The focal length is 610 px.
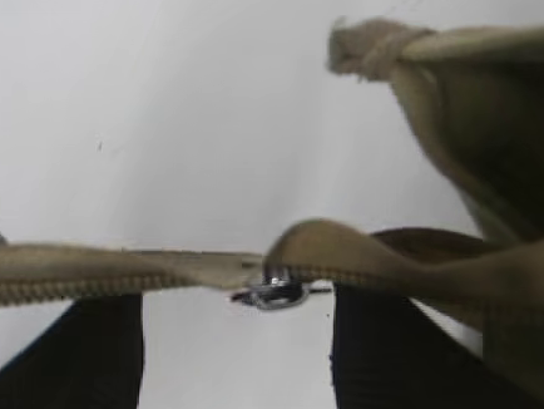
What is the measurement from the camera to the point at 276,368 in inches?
11.27

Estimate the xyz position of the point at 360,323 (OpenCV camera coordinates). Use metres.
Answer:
(0.014, 0.018, 0.097)

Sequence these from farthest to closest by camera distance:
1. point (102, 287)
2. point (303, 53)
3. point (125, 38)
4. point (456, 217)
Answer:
point (125, 38) > point (303, 53) > point (456, 217) > point (102, 287)

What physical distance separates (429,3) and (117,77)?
165 mm

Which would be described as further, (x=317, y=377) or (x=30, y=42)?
(x=30, y=42)

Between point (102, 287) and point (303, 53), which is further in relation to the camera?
point (303, 53)

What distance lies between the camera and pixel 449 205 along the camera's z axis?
0.865 feet

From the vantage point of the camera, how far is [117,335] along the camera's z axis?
0.315 feet

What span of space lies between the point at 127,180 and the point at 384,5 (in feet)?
0.51

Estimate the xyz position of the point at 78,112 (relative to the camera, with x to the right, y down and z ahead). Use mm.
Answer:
(-108, -51, 337)

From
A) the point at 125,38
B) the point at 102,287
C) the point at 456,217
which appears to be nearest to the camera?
the point at 102,287

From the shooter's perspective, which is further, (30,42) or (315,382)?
(30,42)

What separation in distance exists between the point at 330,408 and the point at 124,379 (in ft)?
0.63

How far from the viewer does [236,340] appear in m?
0.29

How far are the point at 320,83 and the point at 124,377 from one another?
0.21 meters

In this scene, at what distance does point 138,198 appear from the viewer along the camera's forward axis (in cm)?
31.9

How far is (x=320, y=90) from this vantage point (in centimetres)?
28.8

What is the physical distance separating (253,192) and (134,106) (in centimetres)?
8.4

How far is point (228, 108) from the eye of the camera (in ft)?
1.00

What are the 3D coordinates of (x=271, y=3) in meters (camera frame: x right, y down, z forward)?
(0.000, -0.099, 0.299)

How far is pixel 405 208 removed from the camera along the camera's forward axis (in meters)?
0.27

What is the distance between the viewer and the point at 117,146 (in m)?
0.33

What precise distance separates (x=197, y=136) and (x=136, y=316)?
20.8 centimetres
